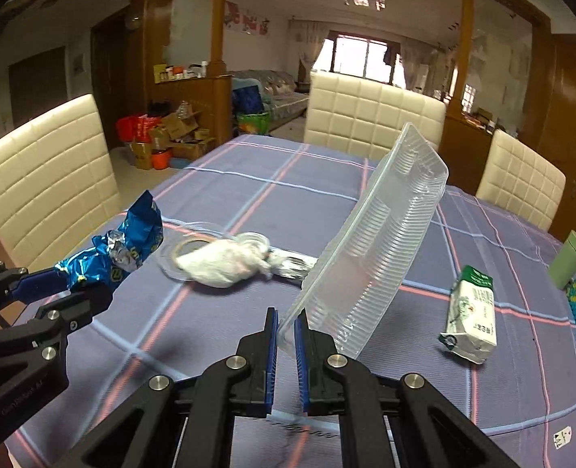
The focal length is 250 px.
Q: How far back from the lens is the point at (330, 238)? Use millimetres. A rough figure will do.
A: Around 314 mm.
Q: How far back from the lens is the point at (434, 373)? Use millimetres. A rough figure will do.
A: Around 174 mm.
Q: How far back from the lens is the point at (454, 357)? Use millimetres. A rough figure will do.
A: Around 185 mm.
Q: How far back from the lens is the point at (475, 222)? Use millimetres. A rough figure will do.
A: Around 399 mm.
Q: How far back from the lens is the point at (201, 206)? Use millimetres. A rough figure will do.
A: Around 349 mm.
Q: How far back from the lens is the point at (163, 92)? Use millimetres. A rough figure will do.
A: Around 2042 mm.
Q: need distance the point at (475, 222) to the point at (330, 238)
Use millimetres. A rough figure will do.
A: Around 336 mm.
